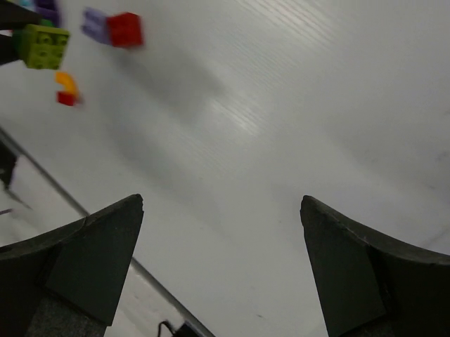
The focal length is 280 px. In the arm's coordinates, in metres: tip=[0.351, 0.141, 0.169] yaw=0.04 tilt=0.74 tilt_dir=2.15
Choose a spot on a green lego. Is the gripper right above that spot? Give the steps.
Green lego: at (44, 42)
Going straight down, the gripper lands at: (291, 150)
Gap right in the picture ≈ -0.210 m
Gap up in the picture ≈ 0.104 m
Picture right, in the arm's axes = (cos(yaw), sin(yaw)) = (cos(0.04), sin(0.04)) = (0.999, 0.040)
Picture up, in the arm's axes = (-sin(yaw), cos(yaw)) = (-0.040, 0.999)
Move = gap right × picture right + gap up × picture up = -0.210 × (0.999, 0.040) + 0.104 × (-0.040, 0.999) = (-0.214, 0.095) m
Target = tip + move = (0.351, 0.141) + (-0.214, 0.095) = (0.137, 0.236) m
Length of the move = √((-0.214)² + 0.095²) = 0.234 m
Lined up (within 0.02 m)? 0.234 ≥ 0.02, so no
